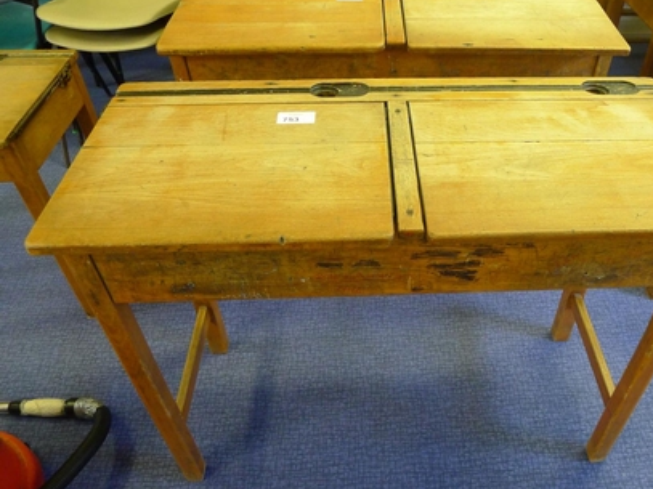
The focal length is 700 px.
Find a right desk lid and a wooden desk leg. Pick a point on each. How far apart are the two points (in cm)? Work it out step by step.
Right desk lid: pixel (570, 167), depth ≈ 113.3 cm
Wooden desk leg: pixel (141, 369), depth ≈ 119.9 cm
Gap in the image plane ≈ 78.6 cm
Depth gap = 119.9 - 113.3 = 6.6 cm
Total distance = sqrt(gap in the image plane^2 + depth gap^2) = sqrt(78.6^2 + 6.6^2) = 78.9 cm
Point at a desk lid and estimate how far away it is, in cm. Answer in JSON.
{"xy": [387, 169], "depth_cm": 112.3}
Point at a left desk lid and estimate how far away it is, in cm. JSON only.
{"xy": [275, 26], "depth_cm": 156.8}
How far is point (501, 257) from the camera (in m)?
1.09
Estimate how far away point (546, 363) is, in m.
1.73
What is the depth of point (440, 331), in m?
1.81
